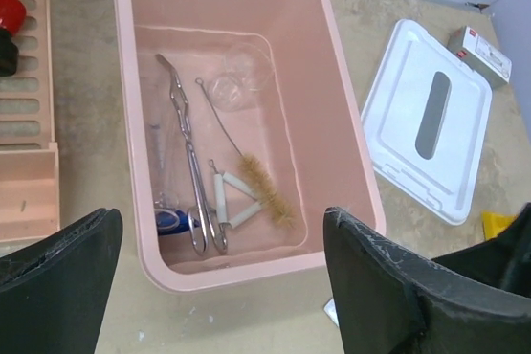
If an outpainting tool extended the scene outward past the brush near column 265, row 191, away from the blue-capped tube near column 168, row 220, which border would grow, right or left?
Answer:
right
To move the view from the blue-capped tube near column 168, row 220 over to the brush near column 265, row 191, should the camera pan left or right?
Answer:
right
